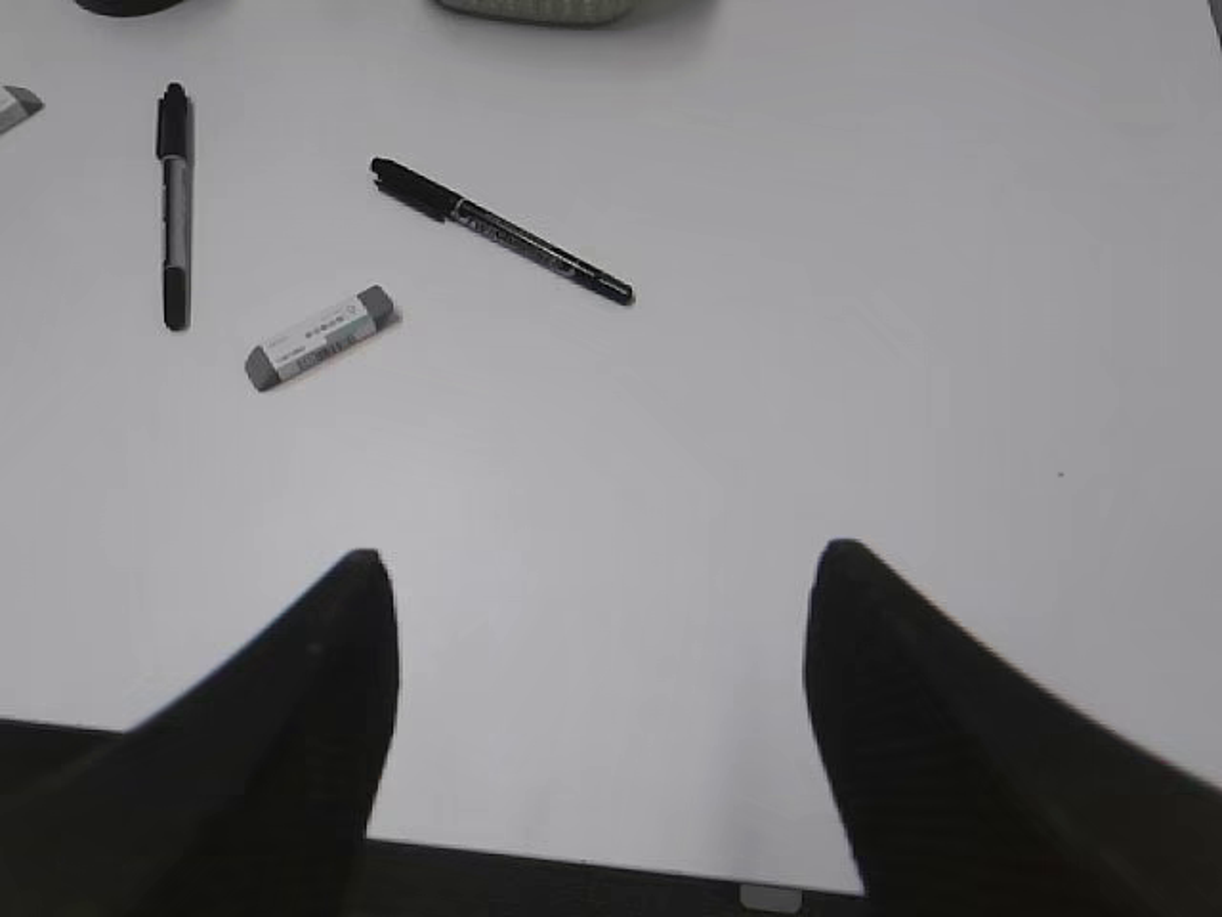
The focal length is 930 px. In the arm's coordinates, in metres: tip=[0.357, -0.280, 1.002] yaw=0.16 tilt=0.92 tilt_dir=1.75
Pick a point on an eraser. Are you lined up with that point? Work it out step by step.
Eraser: pixel (321, 337)
Going straight down, the gripper lands at: (619, 812)
Offset right in the picture: about -0.117 m
Offset up in the picture: about 0.182 m
Picture right, in the arm's axes = (cos(yaw), sin(yaw)) = (cos(0.16), sin(0.16)) = (0.987, 0.159)
Picture up, in the arm's axes = (-sin(yaw), cos(yaw)) = (-0.159, 0.987)
Move = offset right * picture right + offset up * picture up = -0.117 * (0.987, 0.159) + 0.182 * (-0.159, 0.987) = (-0.144, 0.161) m
Goal = tip + move = (0.357, -0.280) + (-0.144, 0.161) = (0.213, -0.119) m
Distance to move = sqrt((-0.144)^2 + 0.161^2) = 0.216 m
Lined up (within 0.02 m)? 0.216 >= 0.02, so no
